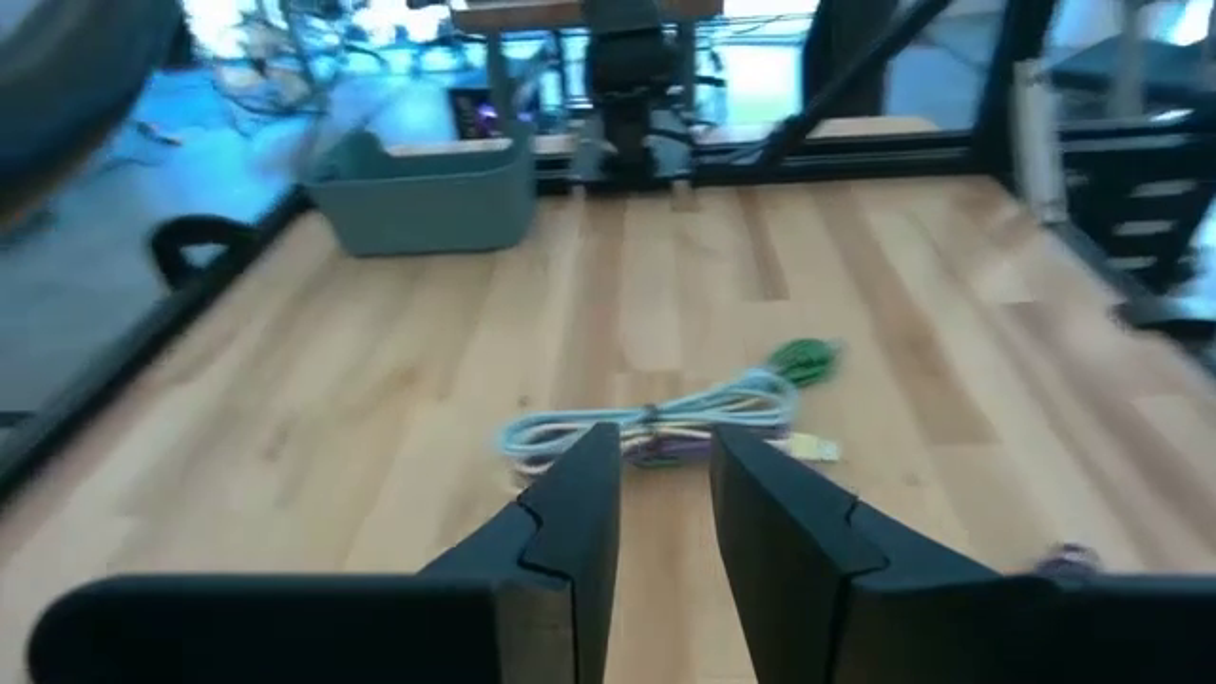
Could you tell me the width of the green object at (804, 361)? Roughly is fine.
Measured across, the green object at (804, 361) comes to 44 millimetres.

